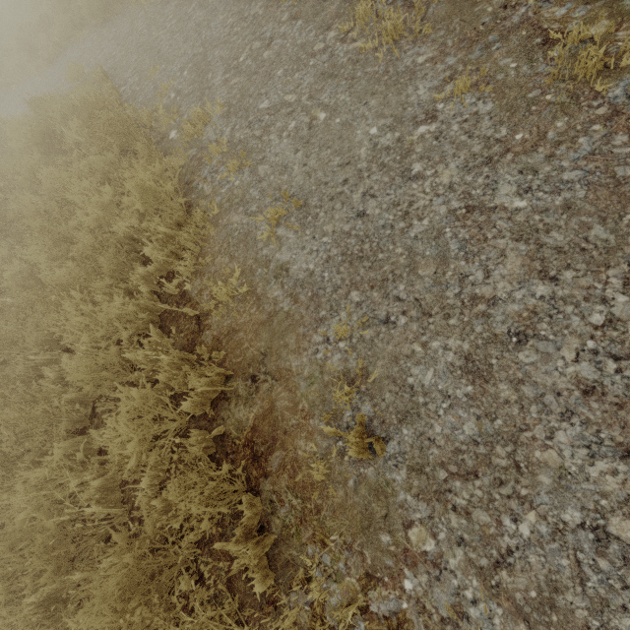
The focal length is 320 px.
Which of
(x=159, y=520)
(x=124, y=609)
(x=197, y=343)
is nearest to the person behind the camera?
(x=124, y=609)

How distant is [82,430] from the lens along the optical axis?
3582 mm

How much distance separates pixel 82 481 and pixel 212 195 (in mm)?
3373

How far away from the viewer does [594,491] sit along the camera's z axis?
1.55m

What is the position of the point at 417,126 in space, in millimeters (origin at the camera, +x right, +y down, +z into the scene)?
(899, -1647, 2752)

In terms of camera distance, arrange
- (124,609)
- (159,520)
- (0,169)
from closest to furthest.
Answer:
(124,609)
(159,520)
(0,169)

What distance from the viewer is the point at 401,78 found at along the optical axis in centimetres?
303

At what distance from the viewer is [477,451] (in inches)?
71.6

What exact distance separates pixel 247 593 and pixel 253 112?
4874mm

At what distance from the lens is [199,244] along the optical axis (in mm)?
3672

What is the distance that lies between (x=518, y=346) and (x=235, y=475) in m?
2.23

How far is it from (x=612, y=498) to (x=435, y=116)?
2.87m

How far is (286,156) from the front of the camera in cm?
345

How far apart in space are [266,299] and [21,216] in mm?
5278

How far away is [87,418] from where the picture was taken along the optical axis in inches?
141

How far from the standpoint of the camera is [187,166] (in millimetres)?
4359

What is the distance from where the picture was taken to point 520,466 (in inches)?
67.3

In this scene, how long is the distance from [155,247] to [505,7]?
13.4 feet

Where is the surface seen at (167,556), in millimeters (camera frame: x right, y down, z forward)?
(-1140, 1872, 2439)

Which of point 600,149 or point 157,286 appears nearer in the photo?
point 600,149

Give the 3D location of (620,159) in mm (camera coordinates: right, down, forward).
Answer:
(1892, -960, 1950)

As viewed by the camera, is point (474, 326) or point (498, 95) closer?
point (474, 326)
